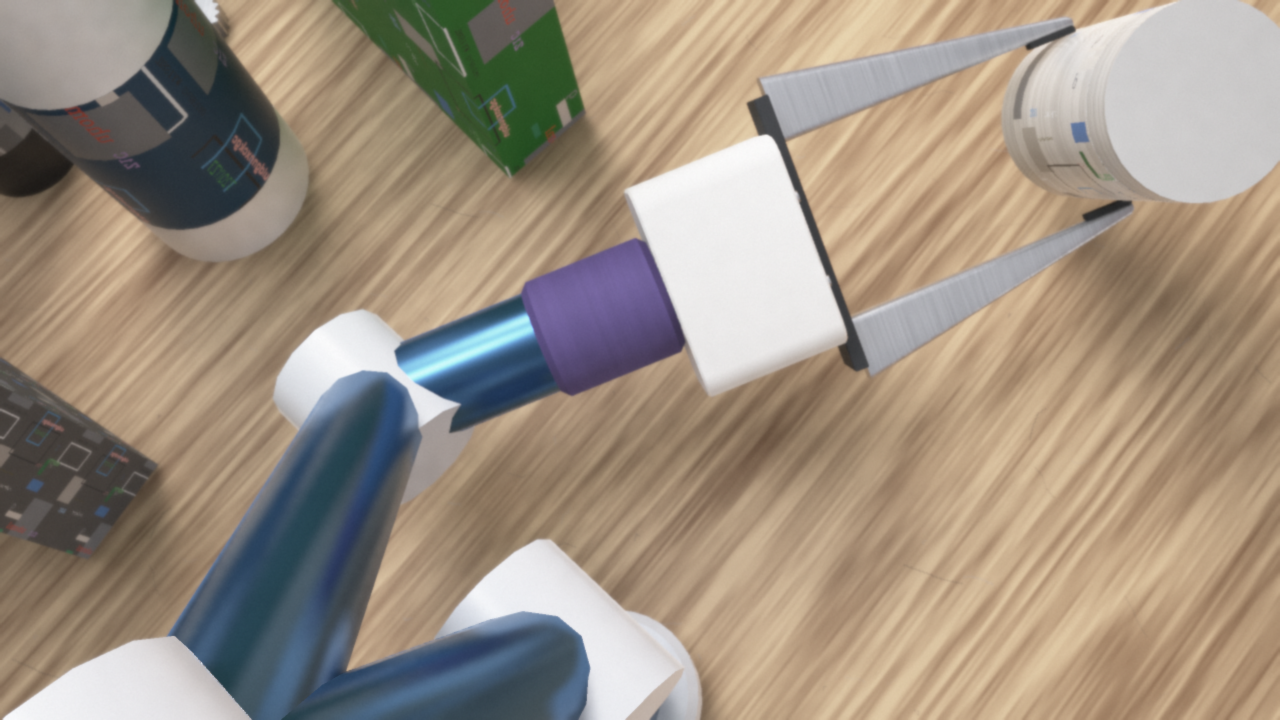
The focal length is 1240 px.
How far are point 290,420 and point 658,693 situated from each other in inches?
7.80

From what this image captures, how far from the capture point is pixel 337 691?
10.42 inches

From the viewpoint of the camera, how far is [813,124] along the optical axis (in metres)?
0.475

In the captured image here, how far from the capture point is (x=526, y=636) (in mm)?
337

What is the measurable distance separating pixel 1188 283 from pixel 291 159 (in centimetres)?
44.0

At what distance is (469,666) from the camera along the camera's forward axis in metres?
0.304

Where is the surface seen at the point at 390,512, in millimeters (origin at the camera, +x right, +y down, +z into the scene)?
(-76, 46, 375)

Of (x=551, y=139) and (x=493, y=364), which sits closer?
(x=493, y=364)

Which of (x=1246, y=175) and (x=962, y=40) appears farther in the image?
(x=962, y=40)

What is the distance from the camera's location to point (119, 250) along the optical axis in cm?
64.5

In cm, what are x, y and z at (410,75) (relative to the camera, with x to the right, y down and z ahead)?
(-12.1, -14.9, 64.9)

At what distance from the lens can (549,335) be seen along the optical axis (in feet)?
1.513

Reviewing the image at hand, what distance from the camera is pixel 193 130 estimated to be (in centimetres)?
53.8

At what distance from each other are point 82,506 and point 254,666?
36.2 cm

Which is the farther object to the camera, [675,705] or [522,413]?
[522,413]

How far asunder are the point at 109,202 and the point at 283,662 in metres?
0.470

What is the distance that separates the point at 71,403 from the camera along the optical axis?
0.620 metres
